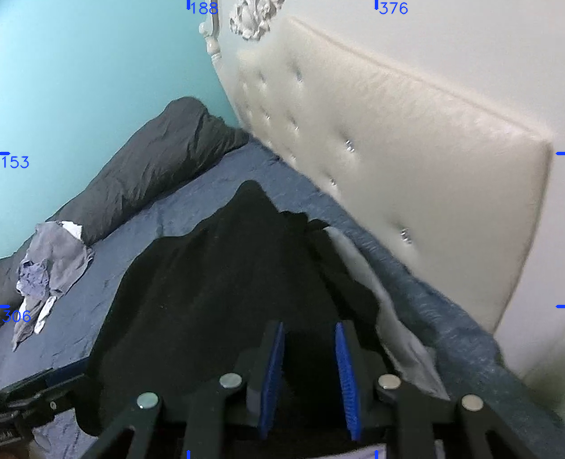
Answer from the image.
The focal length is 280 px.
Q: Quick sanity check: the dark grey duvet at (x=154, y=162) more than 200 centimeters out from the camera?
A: nope
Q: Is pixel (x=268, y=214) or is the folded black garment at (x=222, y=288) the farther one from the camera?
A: That would be pixel (x=268, y=214).
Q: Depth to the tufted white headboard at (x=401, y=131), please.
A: Looks like 22.6 centimeters.
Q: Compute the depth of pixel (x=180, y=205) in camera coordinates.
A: Roughly 84.5 centimeters from the viewpoint.
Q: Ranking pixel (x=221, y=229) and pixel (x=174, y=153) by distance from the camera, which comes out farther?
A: Pixel (x=174, y=153).
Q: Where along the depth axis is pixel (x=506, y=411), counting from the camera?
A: I'd say 13.8 centimeters.
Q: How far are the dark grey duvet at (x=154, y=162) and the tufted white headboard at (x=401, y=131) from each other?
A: Somewhere around 88.0 centimeters.
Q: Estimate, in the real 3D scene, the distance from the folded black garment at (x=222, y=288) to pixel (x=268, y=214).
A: About 7.2 centimeters, straight-line.
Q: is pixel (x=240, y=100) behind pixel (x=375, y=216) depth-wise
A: yep
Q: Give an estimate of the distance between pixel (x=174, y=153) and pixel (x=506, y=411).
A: It's about 102.7 centimeters.
